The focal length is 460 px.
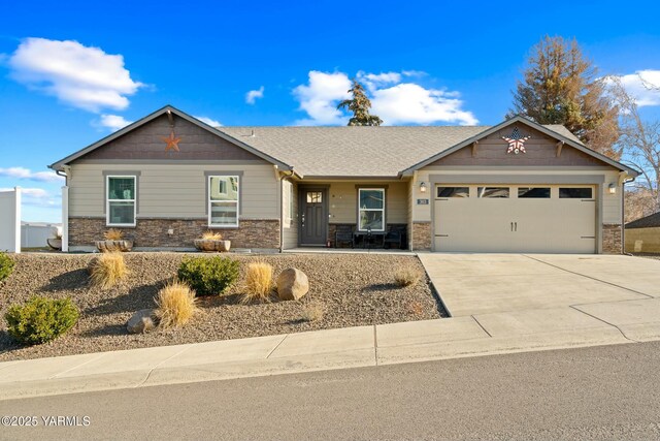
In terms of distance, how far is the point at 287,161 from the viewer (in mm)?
17797

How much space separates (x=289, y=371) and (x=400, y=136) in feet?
54.5

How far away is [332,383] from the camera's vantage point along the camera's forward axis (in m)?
5.15

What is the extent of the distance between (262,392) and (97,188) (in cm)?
1300

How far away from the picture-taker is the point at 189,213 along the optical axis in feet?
50.5

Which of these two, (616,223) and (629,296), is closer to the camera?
(629,296)

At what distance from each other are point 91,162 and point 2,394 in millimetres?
11380

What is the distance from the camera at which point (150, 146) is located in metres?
15.5

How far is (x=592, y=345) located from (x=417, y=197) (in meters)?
9.70

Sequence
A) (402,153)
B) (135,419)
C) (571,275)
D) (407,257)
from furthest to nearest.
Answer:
(402,153) → (407,257) → (571,275) → (135,419)

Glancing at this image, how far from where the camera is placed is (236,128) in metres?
22.1

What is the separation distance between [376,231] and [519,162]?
5.56 meters

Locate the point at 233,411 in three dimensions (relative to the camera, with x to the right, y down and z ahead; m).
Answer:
(-0.94, 1.86, 4.52)

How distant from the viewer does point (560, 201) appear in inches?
600

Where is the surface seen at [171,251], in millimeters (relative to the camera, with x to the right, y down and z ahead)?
(-5202, 1017, 15188)

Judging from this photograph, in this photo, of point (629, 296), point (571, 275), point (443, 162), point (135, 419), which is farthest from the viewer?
point (443, 162)

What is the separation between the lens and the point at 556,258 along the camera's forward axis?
13.6m

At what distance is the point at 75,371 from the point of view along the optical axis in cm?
618

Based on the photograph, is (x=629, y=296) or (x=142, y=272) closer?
(x=629, y=296)

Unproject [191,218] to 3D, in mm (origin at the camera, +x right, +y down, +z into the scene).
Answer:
(-4610, -69, 15359)

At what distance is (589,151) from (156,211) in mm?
14239

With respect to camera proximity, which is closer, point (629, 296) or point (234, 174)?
point (629, 296)

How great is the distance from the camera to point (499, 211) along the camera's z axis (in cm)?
1530
